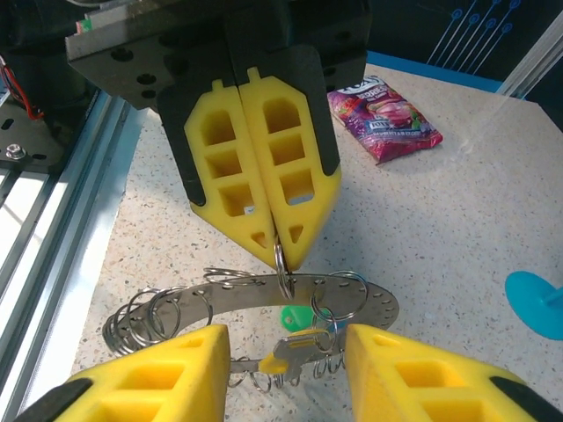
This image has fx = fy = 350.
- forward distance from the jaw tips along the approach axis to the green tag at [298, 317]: 14.3 centimeters
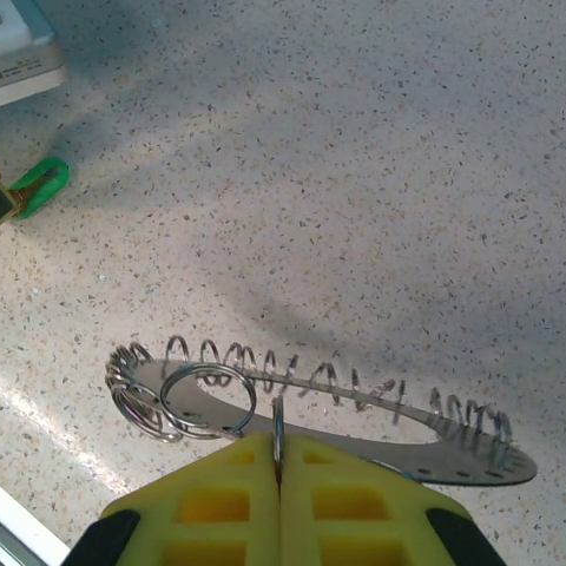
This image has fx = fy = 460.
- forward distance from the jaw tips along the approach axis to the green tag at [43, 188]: 20.5 centimeters
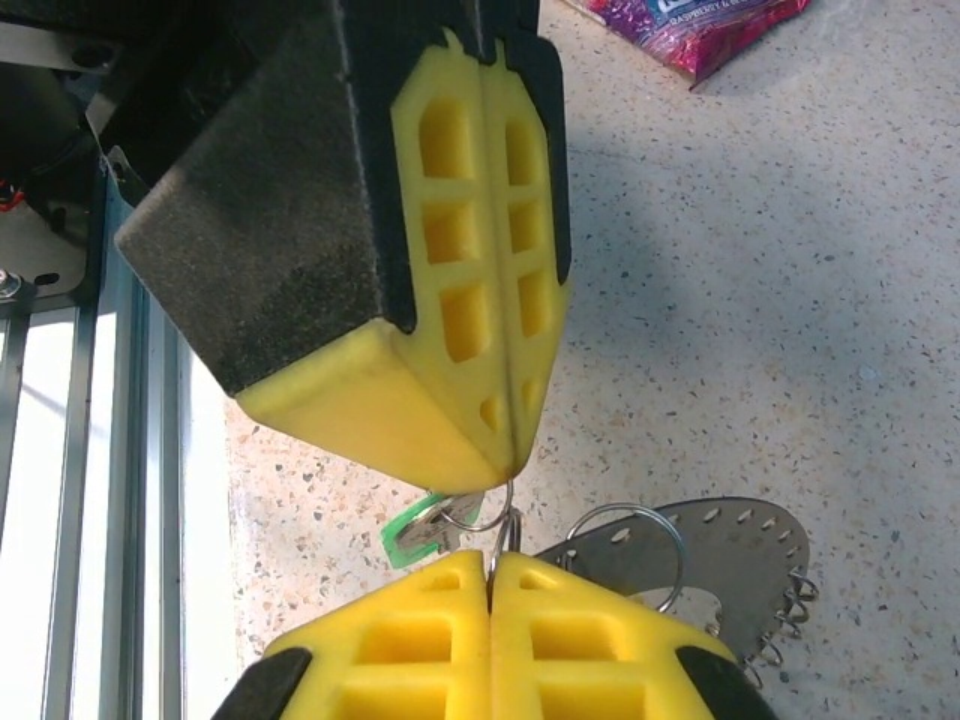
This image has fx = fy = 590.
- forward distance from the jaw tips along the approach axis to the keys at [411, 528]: 1.4 centimeters
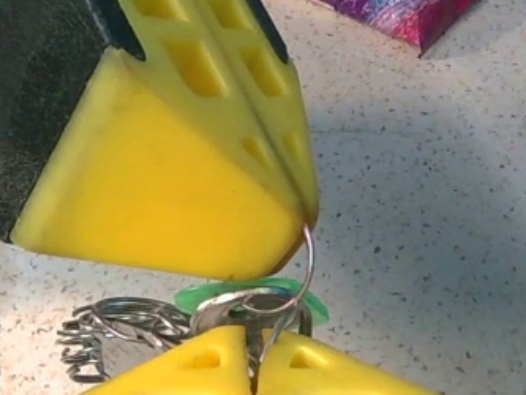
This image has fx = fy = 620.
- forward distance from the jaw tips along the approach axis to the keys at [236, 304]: 0.7 centimeters
